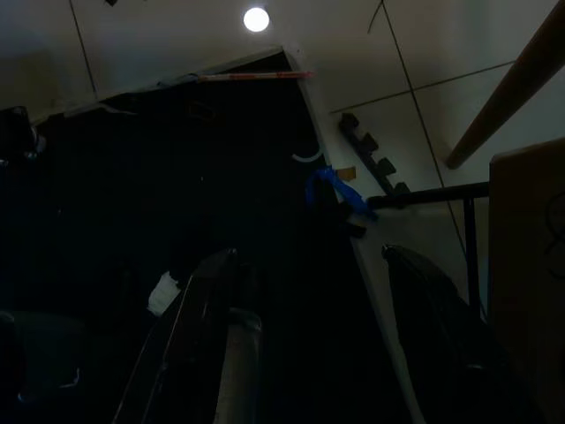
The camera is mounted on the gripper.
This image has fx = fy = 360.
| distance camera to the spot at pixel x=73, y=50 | 28.5 inches. |
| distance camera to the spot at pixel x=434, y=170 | 27.5 inches. |
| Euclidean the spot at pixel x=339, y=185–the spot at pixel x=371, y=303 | 9.0 inches. |
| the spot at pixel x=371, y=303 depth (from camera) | 26.4 inches. |
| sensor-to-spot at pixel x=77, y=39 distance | 28.5 inches. |
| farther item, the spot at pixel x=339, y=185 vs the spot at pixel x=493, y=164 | The spot at pixel x=339, y=185. |
